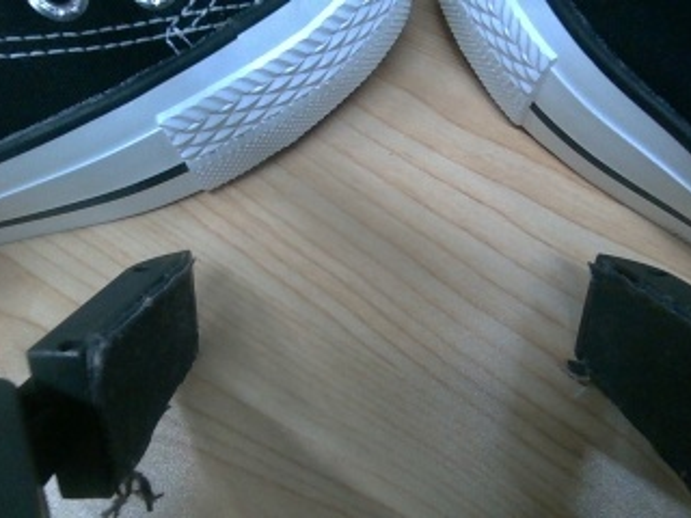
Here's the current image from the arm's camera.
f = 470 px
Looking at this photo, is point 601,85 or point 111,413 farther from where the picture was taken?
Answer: Point 601,85.
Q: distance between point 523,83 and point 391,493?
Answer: Roughly 0.097 m.
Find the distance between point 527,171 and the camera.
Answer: Roughly 0.125 m.
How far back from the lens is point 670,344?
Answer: Roughly 0.069 m.
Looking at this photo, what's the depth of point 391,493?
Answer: Roughly 0.090 m.
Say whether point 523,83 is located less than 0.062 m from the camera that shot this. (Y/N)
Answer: N.
